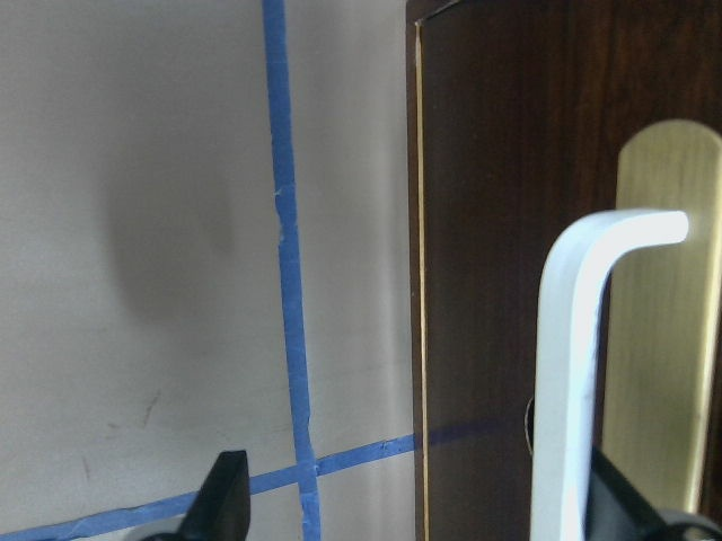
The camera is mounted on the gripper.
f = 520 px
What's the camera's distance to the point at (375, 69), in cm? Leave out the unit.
25.2
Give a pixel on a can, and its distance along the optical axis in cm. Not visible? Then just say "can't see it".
can't see it
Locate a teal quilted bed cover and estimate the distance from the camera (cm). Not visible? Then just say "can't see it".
can't see it
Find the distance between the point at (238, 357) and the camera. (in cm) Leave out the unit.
25.2
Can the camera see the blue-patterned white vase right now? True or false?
false
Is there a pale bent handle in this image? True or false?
true
